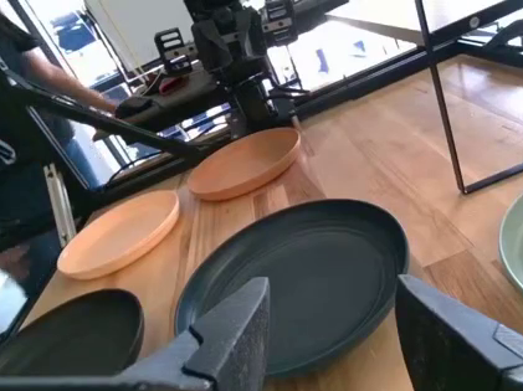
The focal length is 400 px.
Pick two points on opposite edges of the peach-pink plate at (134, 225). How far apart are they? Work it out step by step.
Real size ≈ 18.2 cm
Edges: (64, 273), (177, 198)
Size in pixels = √((177 − 64)² + (273 − 198)²) = 136 px
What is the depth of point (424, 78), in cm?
67.1
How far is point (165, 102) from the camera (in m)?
1.03
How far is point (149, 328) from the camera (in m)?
0.39
